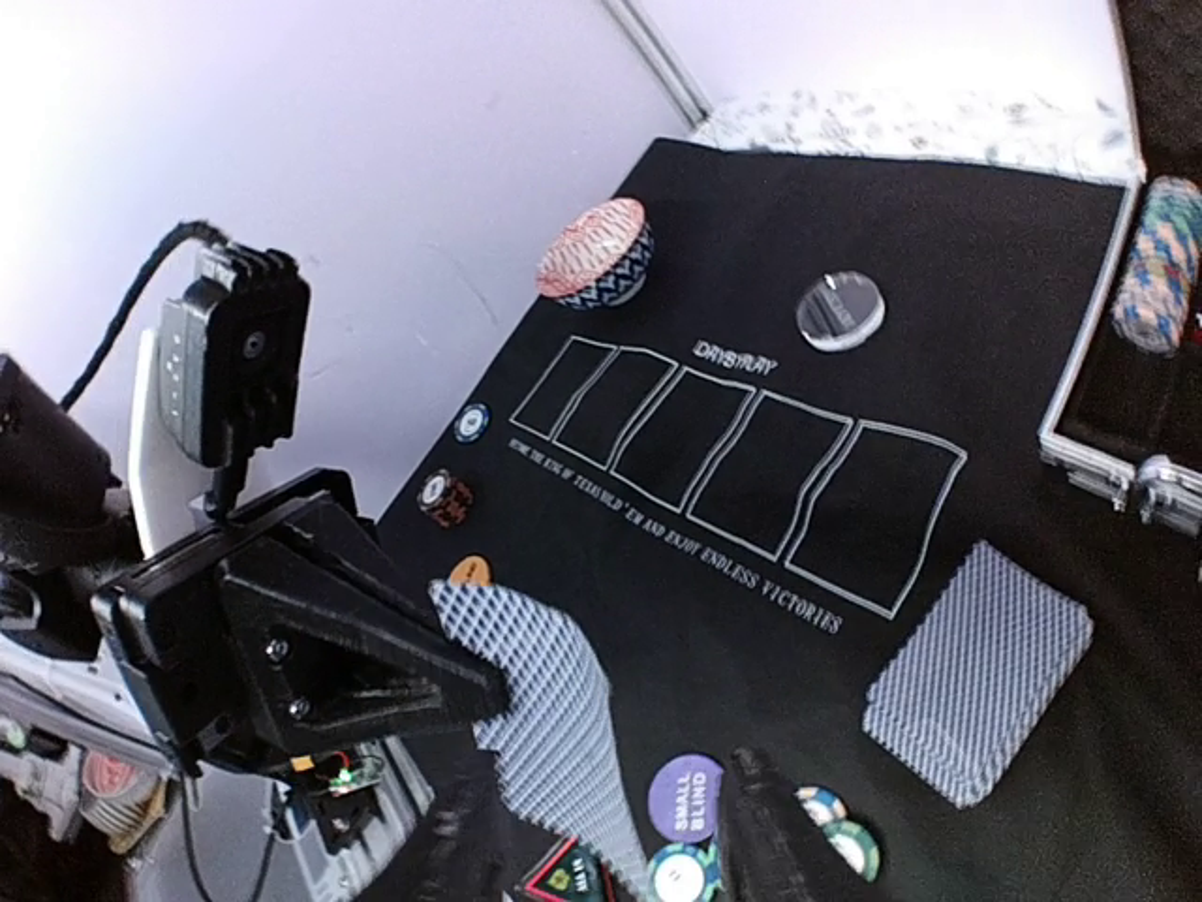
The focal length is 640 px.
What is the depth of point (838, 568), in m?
0.312
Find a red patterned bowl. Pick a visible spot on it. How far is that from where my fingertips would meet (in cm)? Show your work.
Where the fingertips would meet: pixel (613, 774), depth ≈ 9.3 cm
Red patterned bowl: pixel (594, 267), depth ≈ 51.5 cm
Forward = object depth − fingertip depth = 51.5 − 9.3 = 42.2 cm
Right of the fingertips ≈ -1.0 cm
Down from the fingertips ≈ -20.1 cm
Straight-line distance = √(forward² + right² + down²) = √(42.2² + (-1.0)² + (-20.1)²) = 46.8 cm
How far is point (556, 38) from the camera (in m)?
0.600
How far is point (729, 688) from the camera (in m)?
0.313
